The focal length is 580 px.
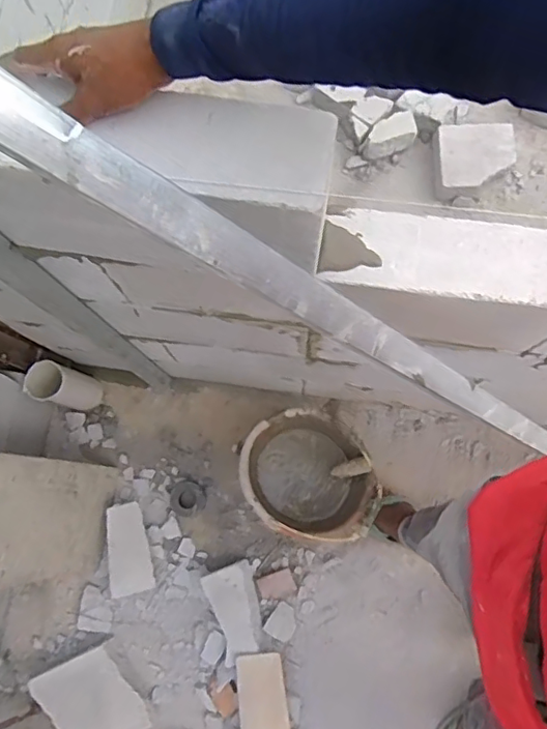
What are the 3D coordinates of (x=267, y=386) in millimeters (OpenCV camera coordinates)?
(-14, 53, 1381)

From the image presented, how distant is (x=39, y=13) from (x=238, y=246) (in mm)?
997

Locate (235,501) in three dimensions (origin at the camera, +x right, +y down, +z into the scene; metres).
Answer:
(-0.090, 0.327, 1.377)

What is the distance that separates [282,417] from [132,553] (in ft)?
1.542

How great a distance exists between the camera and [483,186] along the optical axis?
146.9cm

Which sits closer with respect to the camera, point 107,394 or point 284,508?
point 284,508

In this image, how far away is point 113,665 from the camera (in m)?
1.241

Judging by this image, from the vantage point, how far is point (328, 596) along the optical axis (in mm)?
1314

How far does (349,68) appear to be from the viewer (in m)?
0.403

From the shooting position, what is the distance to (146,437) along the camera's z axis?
1.398 metres

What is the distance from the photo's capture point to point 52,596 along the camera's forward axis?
1317 millimetres

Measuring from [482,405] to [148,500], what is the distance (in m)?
0.904

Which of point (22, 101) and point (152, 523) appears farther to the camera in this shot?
point (152, 523)

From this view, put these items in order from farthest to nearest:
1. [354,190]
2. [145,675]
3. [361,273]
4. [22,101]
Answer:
[354,190] > [145,675] > [361,273] > [22,101]

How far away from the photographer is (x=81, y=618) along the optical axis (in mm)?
1301

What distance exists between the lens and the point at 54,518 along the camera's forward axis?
1.156 meters

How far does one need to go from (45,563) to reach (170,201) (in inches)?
39.73

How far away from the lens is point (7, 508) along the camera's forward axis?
1.023 metres

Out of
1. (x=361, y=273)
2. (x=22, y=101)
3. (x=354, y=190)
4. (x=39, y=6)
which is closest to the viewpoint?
(x=22, y=101)

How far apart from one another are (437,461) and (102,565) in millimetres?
814

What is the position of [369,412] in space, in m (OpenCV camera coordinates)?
(0.230, 0.116, 1.388)

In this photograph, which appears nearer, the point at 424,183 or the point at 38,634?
the point at 38,634

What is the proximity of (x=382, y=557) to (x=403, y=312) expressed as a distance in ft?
2.593
